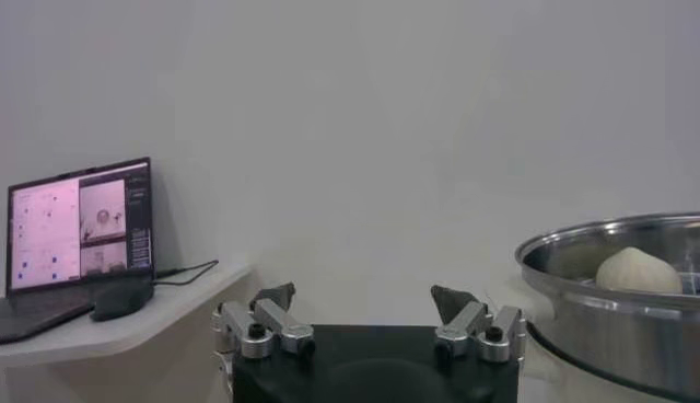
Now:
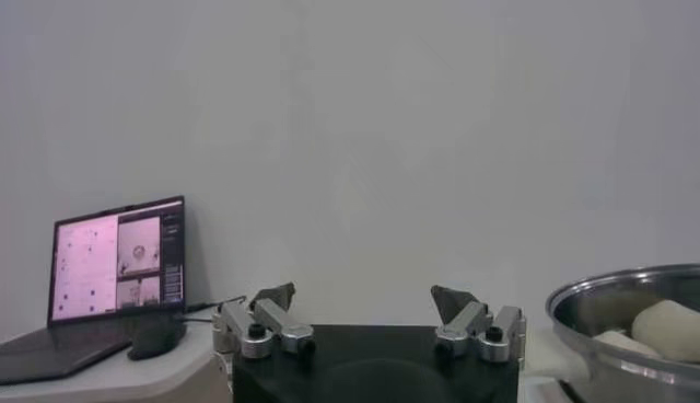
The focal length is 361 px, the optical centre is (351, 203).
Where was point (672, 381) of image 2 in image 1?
[631, 311]
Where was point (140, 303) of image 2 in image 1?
[106, 269]
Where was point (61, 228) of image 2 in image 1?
[16, 193]
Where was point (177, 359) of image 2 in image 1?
[143, 319]
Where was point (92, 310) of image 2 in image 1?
[54, 277]
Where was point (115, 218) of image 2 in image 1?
[75, 182]
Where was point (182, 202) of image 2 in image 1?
[147, 163]
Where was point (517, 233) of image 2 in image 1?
[491, 193]
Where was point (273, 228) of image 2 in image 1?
[245, 190]
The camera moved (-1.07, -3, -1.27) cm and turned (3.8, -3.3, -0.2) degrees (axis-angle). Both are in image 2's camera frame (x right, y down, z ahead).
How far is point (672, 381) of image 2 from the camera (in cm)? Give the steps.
In image 1: (631, 311)
Lens distortion: small
Corrected for the turn = (631, 311) rotated by (-3.8, 3.3, 0.2) degrees = (673, 345)
Shift in y = 345 - 381 = -36 px
Pixels from centre = 345 - 203 = 142 px
Depth = (focal length * move down - pixels from centre * move ahead) / shift = (361 * (-3) - 142 * (-1.27)) / (-36) = (-1083 - (-180.34)) / (-36) = -902.66 / (-36) = 25.1 cm
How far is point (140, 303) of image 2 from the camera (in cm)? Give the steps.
In image 1: (106, 269)
Lens distortion: small
Corrected for the turn = (106, 269) rotated by (-3.8, 3.3, 0.2) degrees = (132, 290)
Shift in y = 290 - 303 = -13 px
Pixels from centre = 290 - 203 = 87 px
Depth = (focal length * move down - pixels from centre * move ahead) / shift = (361 * (-3) - 87 * (-1.27)) / (-13) = (-1083 - (-110.49)) / (-13) = -972.51 / (-13) = 74.8 cm
